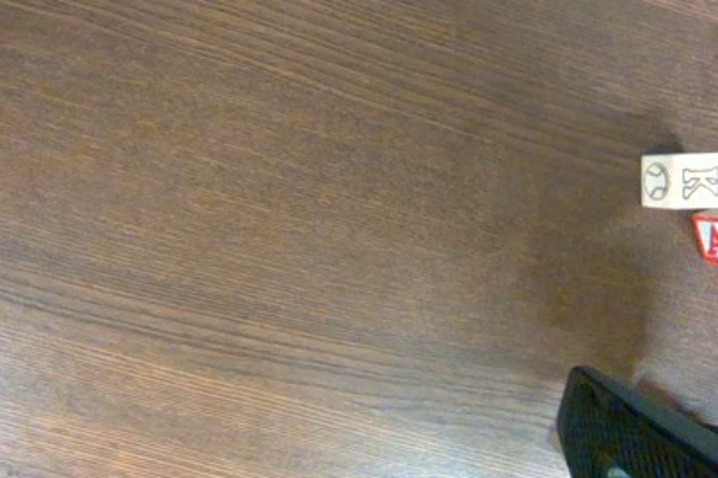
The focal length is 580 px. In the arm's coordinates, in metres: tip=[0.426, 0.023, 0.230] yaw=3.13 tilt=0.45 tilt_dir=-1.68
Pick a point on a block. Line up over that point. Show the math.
Block: at (688, 176)
Where the gripper would land: (259, 253)
Offset right in the picture ~ 0.234 m
Offset up in the picture ~ 0.047 m
Picture right, in the arm's axes = (cos(yaw), sin(yaw)) = (cos(3.13), sin(3.13)) = (-1.000, 0.012)
Picture up, in the arm's axes = (-sin(yaw), cos(yaw)) = (-0.012, -1.000)
Move = offset right * picture right + offset up * picture up = 0.234 * (-1.000, 0.012) + 0.047 * (-0.012, -1.000) = (-0.235, -0.044) m
Target = tip + move = (0.426, 0.023) + (-0.235, -0.044) = (0.191, -0.021) m
Length of the move = sqrt((-0.235)**2 + (-0.044)**2) = 0.239 m
Lined up before moving (within 0.02 m)? 0.239 >= 0.02, so no
